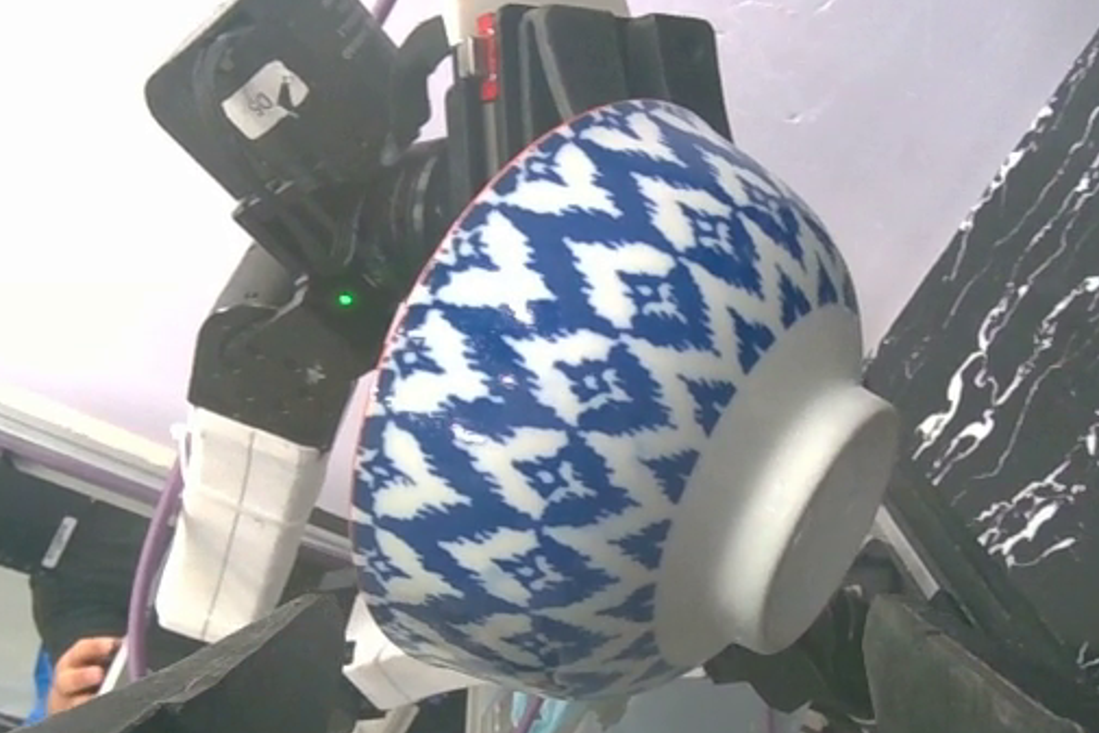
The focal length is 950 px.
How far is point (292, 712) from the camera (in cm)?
12.5
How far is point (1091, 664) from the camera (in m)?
0.420
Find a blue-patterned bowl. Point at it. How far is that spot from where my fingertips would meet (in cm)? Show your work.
Where the fingertips would meet: pixel (565, 604), depth ≈ 14.9 cm
Blue-patterned bowl: pixel (630, 438), depth ≈ 13.3 cm
Ahead = object depth − fingertip depth = 13.3 − 14.9 = -1.6 cm
Right of the fingertips ≈ 1.0 cm
Down from the fingertips ≈ -2.5 cm
Straight-line distance = √(ahead² + right² + down²) = √((-1.6)² + 1.0² + (-2.5)²) = 3.1 cm
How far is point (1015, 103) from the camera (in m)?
0.660
